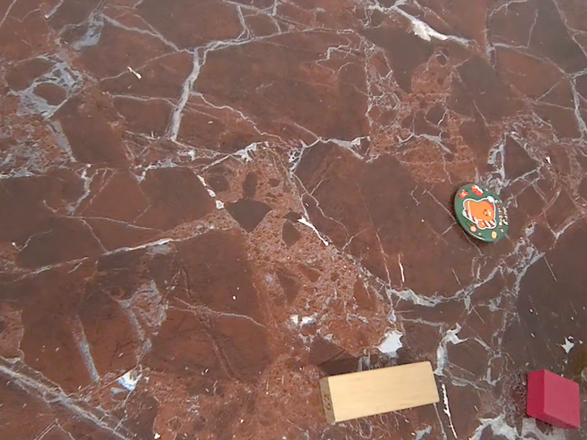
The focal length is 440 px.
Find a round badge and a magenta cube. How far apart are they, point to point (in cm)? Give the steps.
Round badge: pixel (476, 204), depth ≈ 35.8 cm
Magenta cube: pixel (550, 390), depth ≈ 30.7 cm
Gap across the image ≈ 13.0 cm
Depth gap = 35.8 - 30.7 = 5.1 cm
Distance = √(gap across the image² + depth gap²) = √(13.0² + 5.1²) = 14.0 cm
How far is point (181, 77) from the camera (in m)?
0.330
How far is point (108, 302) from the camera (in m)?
0.262
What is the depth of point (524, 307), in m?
0.346
